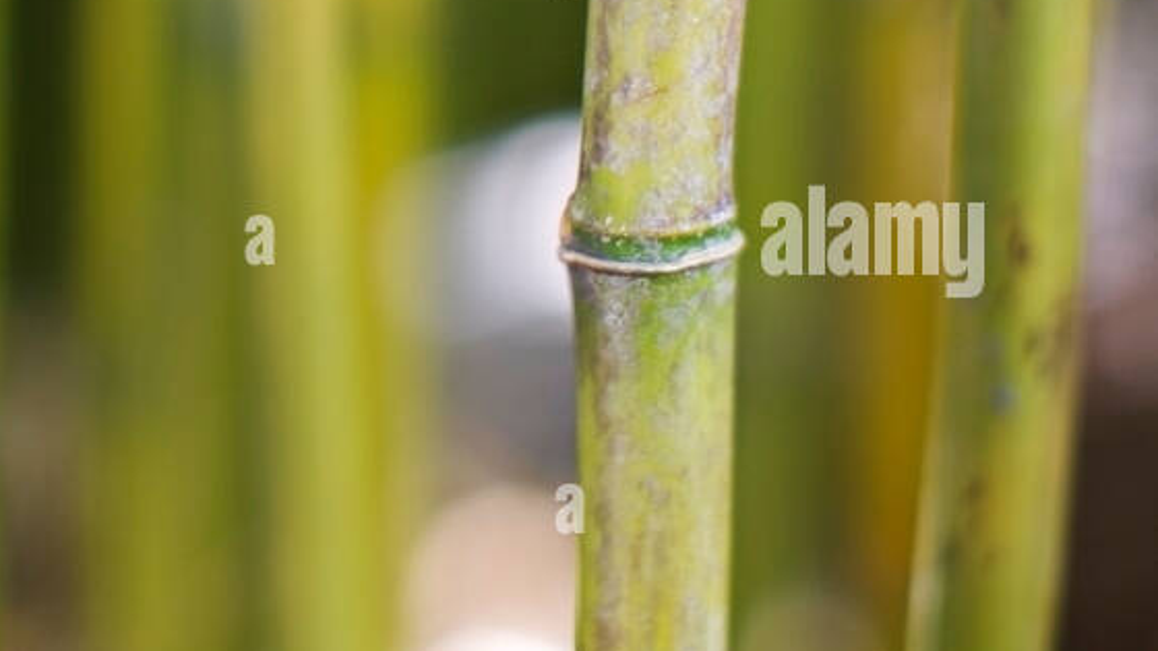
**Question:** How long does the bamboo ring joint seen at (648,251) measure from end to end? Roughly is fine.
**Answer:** around 32 millimetres

